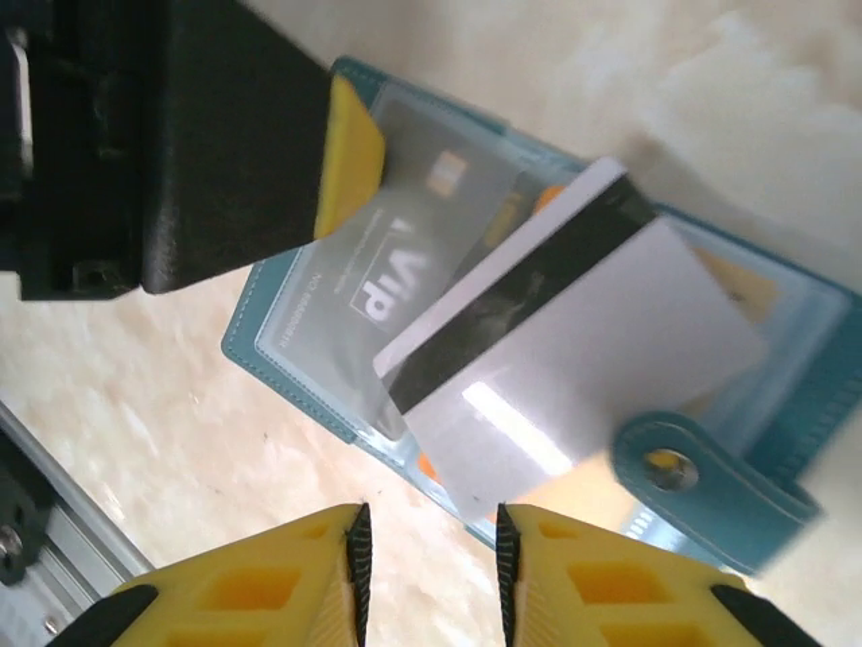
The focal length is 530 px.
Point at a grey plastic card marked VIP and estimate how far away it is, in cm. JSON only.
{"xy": [364, 282], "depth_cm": 16.5}
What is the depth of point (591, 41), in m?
0.128
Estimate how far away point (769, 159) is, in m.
0.116
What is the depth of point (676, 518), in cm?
11.5
